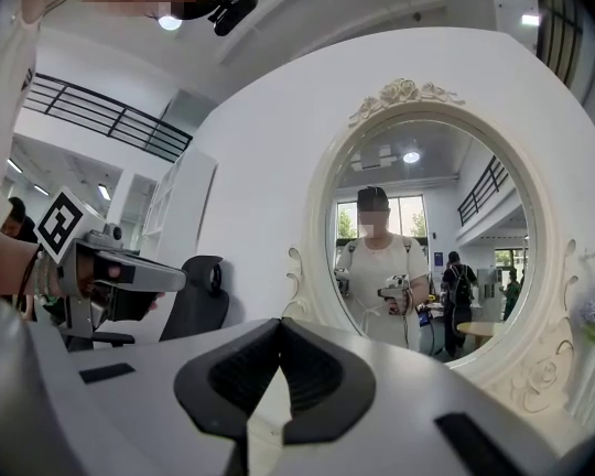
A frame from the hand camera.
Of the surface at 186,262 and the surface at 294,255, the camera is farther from the surface at 186,262.
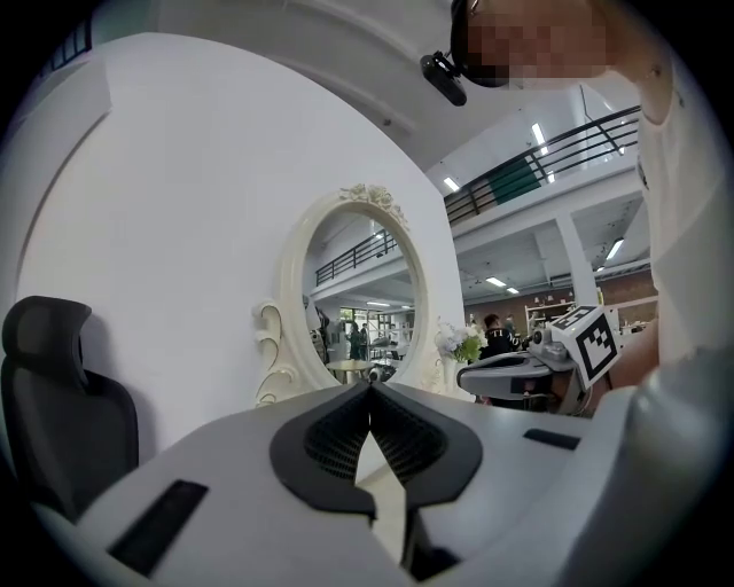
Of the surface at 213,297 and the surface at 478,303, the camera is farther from the surface at 478,303.
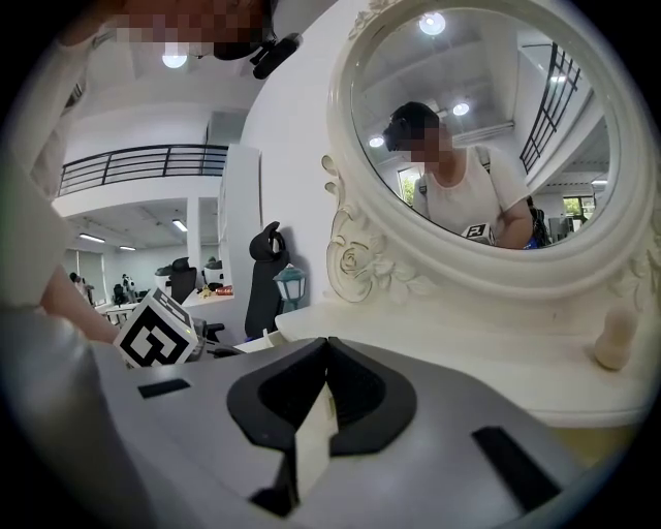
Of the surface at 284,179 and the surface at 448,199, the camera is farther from the surface at 284,179.
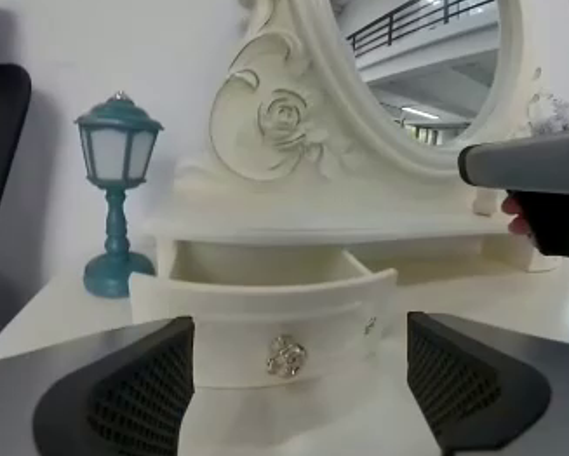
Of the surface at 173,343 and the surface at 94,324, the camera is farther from the surface at 94,324.
